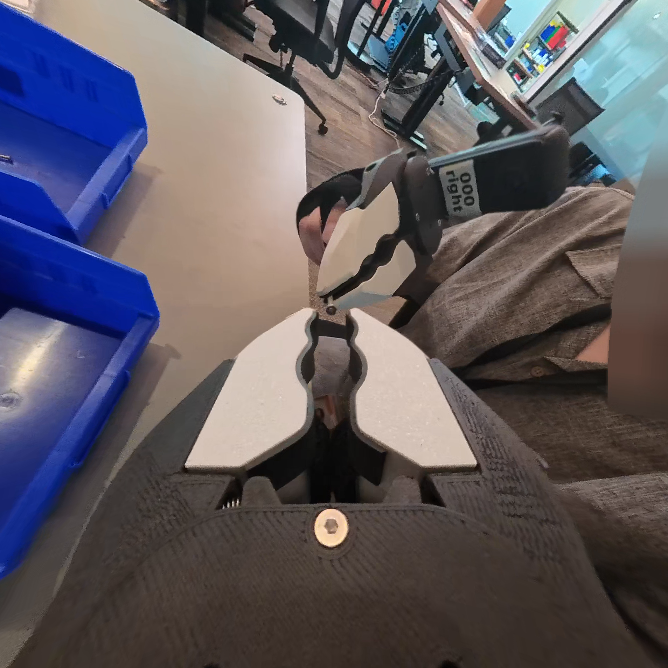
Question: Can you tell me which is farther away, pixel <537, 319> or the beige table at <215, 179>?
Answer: the beige table at <215, 179>

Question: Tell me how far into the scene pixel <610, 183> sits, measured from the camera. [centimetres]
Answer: 349.7 cm

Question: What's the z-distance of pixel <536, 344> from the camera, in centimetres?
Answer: 29.4 cm

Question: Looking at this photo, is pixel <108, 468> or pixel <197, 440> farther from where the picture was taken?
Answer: pixel <108, 468>

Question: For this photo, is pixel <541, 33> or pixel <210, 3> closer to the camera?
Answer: pixel <210, 3>

